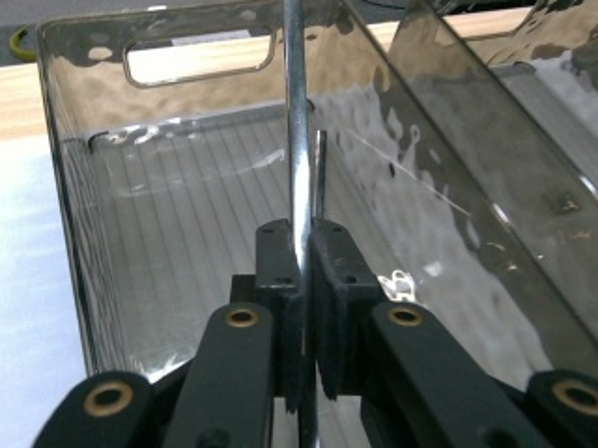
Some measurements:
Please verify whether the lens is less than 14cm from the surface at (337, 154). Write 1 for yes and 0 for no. 0
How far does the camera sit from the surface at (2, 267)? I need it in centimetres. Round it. 19
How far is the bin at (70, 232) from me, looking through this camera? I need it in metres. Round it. 0.13
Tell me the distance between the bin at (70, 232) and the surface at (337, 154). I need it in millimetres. 172
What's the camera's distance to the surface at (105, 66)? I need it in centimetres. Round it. 21
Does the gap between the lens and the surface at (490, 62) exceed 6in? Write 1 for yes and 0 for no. 1
